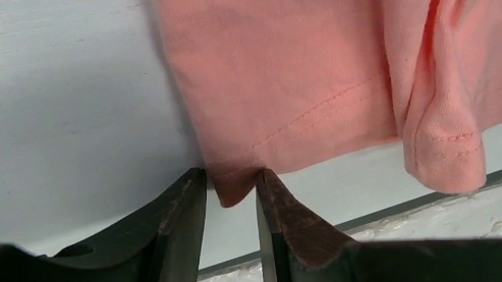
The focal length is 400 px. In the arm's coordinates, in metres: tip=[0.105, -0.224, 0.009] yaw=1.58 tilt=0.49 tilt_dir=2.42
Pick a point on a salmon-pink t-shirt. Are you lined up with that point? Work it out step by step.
Salmon-pink t-shirt: pixel (343, 16)
Going straight down, the gripper lands at: (227, 175)
Gap right in the image ≈ 0.039 m
Gap up in the image ≈ 0.058 m
Image right, in the arm's axes = (cos(yaw), sin(yaw)) = (cos(1.58), sin(1.58)) = (-0.009, 1.000)
Image up, in the arm's axes = (-sin(yaw), cos(yaw)) = (-1.000, -0.009)
Move = gap right · image right + gap up · image up = 0.039 · (-0.009, 1.000) + 0.058 · (-1.000, -0.009) = (-0.058, 0.038) m
New position = tip + move = (0.105, -0.224) + (-0.058, 0.038) = (0.047, -0.186) m
Length of the move = √((-0.058)² + 0.038²) = 0.069 m
Lined up (within 0.02 m)? 0.069 ≥ 0.02, so no
